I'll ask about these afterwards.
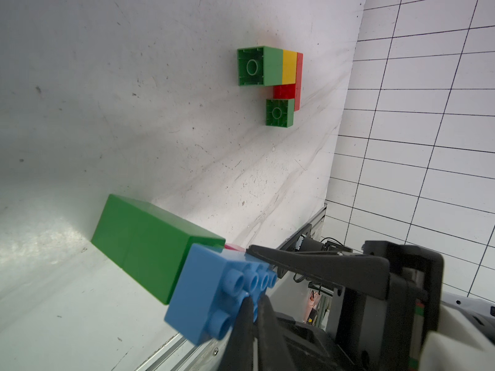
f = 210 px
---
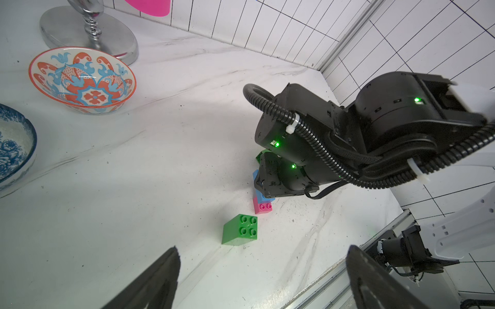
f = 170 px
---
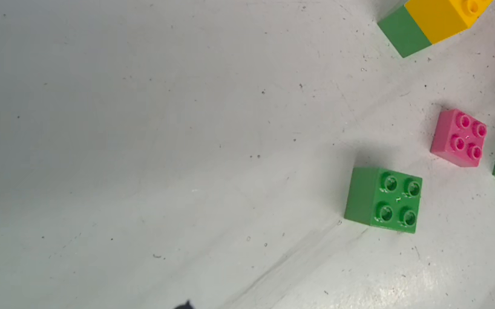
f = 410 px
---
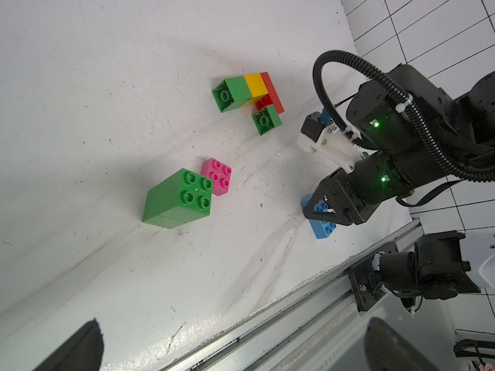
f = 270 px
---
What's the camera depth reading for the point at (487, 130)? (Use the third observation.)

263 millimeters

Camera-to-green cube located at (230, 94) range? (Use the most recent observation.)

359 millimeters

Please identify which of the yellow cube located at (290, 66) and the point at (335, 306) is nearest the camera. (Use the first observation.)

The point at (335, 306)

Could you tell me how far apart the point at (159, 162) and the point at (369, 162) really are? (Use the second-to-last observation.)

127 millimeters

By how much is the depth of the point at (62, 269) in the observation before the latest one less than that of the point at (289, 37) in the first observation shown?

48 millimeters

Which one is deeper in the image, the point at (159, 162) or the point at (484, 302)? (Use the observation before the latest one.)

The point at (484, 302)

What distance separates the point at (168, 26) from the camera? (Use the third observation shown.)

248 millimeters

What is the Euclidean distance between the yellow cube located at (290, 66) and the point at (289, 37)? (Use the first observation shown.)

80 millimeters

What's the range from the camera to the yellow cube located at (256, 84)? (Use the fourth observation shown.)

391 millimeters

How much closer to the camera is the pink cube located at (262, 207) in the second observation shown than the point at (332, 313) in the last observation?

86 millimeters

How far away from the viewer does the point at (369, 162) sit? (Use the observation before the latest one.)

270 millimeters

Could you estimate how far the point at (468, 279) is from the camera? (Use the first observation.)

574 millimeters

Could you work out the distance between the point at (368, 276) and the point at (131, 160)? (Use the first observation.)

161 millimeters

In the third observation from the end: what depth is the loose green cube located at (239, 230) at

252 millimeters

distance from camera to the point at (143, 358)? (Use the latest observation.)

239 millimeters

